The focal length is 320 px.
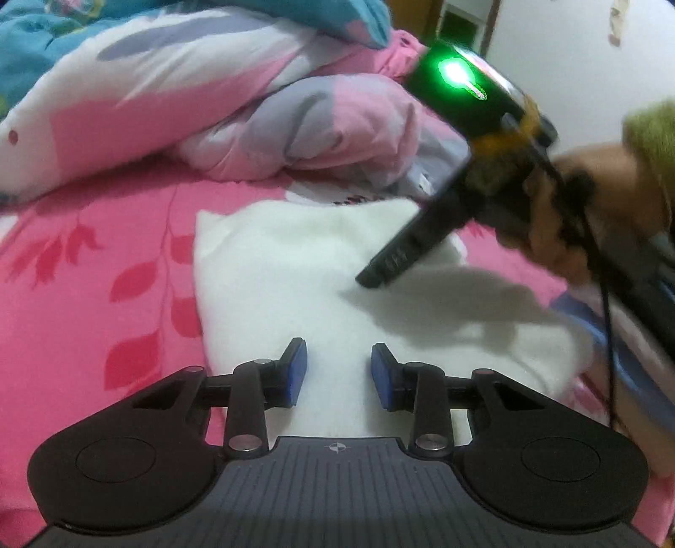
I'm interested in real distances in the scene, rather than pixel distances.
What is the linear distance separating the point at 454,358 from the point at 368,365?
0.162 ft

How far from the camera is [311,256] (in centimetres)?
23.3

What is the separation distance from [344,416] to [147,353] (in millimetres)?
156

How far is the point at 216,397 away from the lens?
0.288ft

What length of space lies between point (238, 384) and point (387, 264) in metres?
0.113

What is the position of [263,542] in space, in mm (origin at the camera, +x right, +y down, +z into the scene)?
(-12, 41, 35)

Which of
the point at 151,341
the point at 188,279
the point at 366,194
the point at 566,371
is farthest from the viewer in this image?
the point at 366,194

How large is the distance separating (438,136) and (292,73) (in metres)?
0.253

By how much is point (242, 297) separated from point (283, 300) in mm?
28

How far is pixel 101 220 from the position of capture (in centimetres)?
29.1

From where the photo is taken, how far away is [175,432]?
59mm

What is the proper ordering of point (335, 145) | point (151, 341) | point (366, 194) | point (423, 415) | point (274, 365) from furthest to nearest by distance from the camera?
point (366, 194) > point (335, 145) > point (151, 341) > point (274, 365) > point (423, 415)

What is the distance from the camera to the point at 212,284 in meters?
0.216

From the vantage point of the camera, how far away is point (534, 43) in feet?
3.716

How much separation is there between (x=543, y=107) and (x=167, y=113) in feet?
5.708

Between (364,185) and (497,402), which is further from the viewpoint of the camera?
(364,185)

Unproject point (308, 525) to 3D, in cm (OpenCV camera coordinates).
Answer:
(-0.5, 4.1, 4.0)

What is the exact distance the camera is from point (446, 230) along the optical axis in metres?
0.146

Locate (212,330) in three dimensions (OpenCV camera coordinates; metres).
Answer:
(-0.075, 0.031, 0.175)

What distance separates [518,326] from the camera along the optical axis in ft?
0.573

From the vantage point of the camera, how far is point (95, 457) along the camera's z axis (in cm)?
4.4

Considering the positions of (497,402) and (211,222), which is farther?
(211,222)

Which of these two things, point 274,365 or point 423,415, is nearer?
point 423,415
